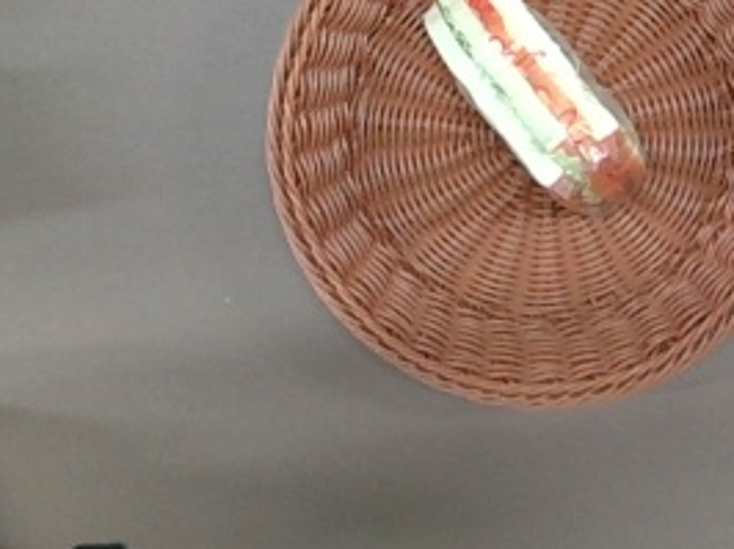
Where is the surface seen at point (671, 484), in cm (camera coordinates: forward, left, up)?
(64.1, -18.7, -12.8)

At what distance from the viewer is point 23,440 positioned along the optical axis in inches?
27.20

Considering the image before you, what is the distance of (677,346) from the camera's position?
575mm

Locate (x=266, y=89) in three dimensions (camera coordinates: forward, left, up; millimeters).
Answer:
(630, 56, 107)

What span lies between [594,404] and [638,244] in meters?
0.10

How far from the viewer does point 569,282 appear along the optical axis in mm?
614

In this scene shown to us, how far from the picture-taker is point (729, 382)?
2.048ft

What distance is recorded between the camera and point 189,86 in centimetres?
63.7

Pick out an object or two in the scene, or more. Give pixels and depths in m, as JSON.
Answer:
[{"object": "sandwich", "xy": [531, 81], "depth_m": 0.511}, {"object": "basket", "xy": [390, 235], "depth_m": 0.623}]

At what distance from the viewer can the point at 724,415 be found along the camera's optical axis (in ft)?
2.06

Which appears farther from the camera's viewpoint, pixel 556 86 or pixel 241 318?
pixel 241 318

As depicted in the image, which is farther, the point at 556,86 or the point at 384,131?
the point at 384,131

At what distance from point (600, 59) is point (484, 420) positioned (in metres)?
0.23

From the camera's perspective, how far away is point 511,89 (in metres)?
0.52

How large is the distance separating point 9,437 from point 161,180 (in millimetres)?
185

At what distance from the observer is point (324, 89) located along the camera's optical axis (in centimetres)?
59.2

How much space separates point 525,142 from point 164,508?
13.34 inches
